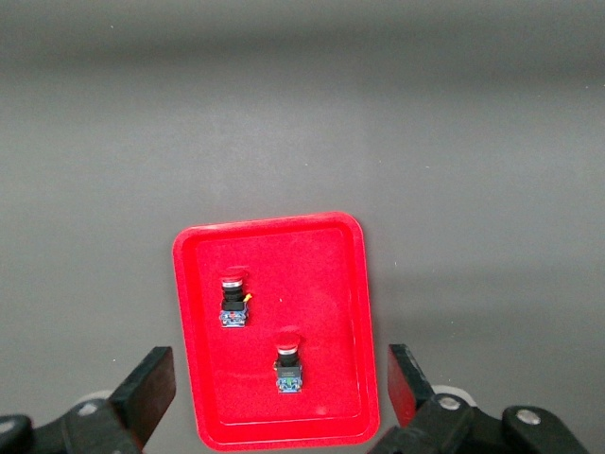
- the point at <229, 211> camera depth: 52.7 cm
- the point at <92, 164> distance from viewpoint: 53.2 cm
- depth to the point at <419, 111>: 49.9 cm
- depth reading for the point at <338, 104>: 50.5 cm
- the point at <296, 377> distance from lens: 51.0 cm
